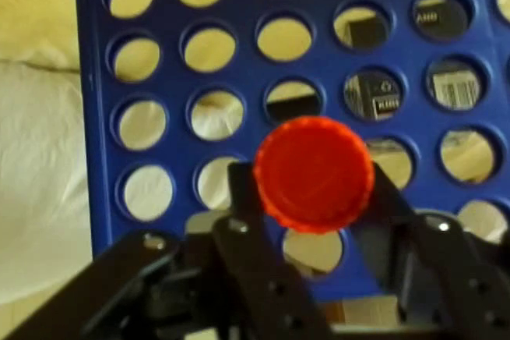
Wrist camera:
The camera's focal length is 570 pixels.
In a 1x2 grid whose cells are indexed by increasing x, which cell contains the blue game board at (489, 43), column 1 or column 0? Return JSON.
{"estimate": "column 1"}

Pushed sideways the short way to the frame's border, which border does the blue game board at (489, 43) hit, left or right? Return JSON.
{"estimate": "right"}

